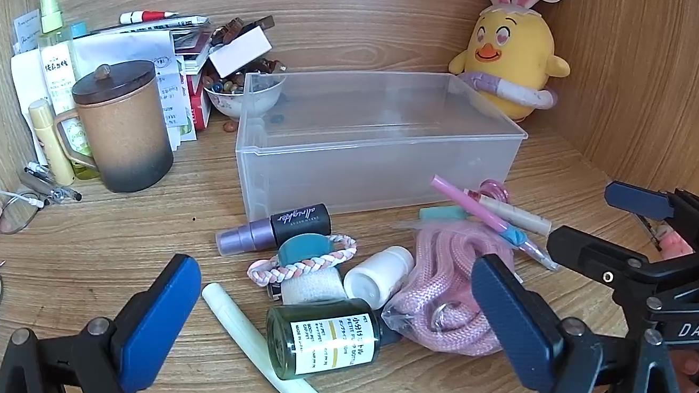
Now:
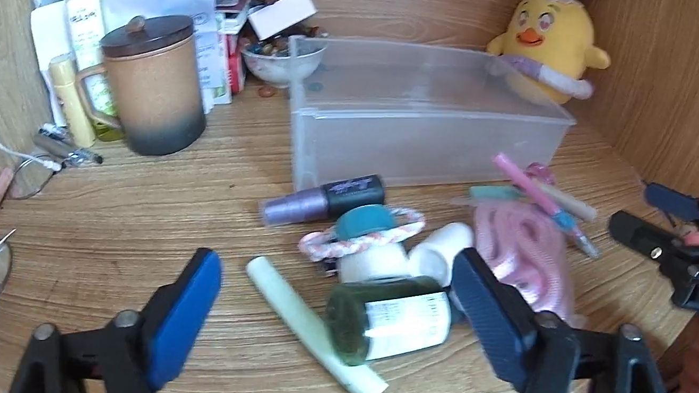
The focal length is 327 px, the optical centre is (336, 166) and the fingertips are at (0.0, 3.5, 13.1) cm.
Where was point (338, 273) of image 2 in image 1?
[281, 297]
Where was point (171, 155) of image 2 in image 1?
[141, 191]
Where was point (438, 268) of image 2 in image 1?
[369, 290]
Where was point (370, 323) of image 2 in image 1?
[295, 342]
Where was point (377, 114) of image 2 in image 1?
[317, 147]
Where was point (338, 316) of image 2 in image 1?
[274, 336]
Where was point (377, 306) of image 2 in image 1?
[302, 326]
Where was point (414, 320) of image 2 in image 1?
[338, 339]
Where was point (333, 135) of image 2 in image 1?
[282, 168]
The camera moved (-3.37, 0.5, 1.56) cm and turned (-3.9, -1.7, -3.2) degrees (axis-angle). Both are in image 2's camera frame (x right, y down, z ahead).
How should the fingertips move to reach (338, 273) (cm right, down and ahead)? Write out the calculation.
Same point in image 1: (281, 297)
Lens distortion: too large to triangulate
Estimated depth: about 18.0 cm
Right of the camera: about 0.1 cm
Down from the camera: about 6.2 cm
Offset = (right, down, depth) - fingertips = (0.1, 6.2, 18.0) - (0.0, 3.5, 13.1) = (0.1, 2.7, 4.9) cm
Would the fingertips close on that exact spot? no
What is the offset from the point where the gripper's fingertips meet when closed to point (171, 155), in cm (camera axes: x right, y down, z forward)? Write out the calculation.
Same point in image 1: (141, 191)
Lens distortion: too large to triangulate
Estimated depth: about 27.6 cm
Right of the camera: about -15.3 cm
Down from the camera: about -1.0 cm
Offset = (right, down, depth) - fingertips = (-15.3, -1.0, 27.6) - (0.0, 3.5, 13.1) = (-15.3, -4.5, 14.5) cm
Would the fingertips close on that exact spot? no
